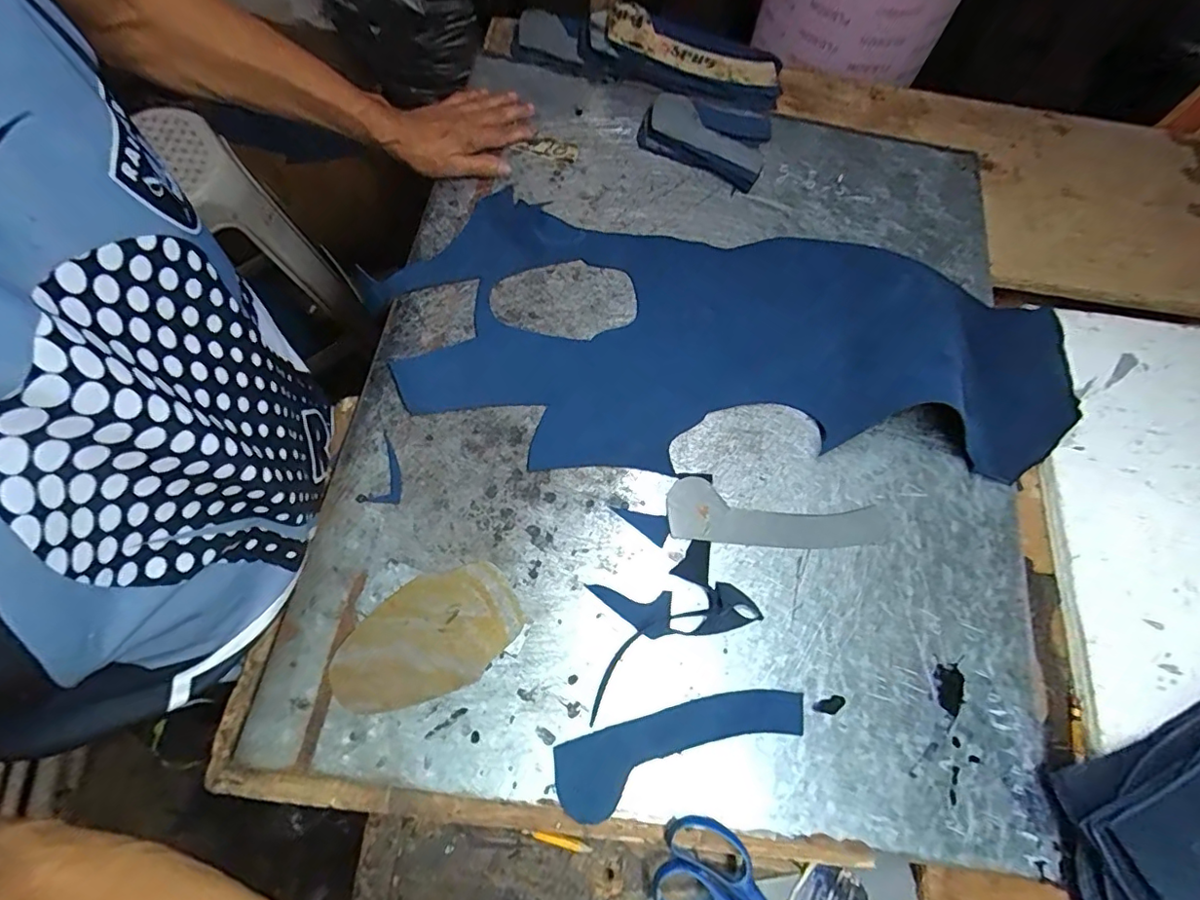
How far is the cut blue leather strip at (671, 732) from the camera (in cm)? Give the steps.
Edge pixels: (556, 794), (804, 704)
Real span ≈ 20.8 cm
Apparent span = √((804 - 556)² + (794 - 704)²) = 264 px
Focal length ≈ 540 px
Depth = focal length × real span / apparent span = 540 × 20.8 / 264 = 42.5 cm
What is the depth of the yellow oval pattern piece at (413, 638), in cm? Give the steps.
Edge pixels: (328, 678), (518, 600)
Real span ≈ 16.1 cm
Apparent span = √((518 - 328)² + (678 - 600)²) = 205 px
Depth = focal length × real span / apparent span = 540 × 16.1 / 205 = 42.4 cm
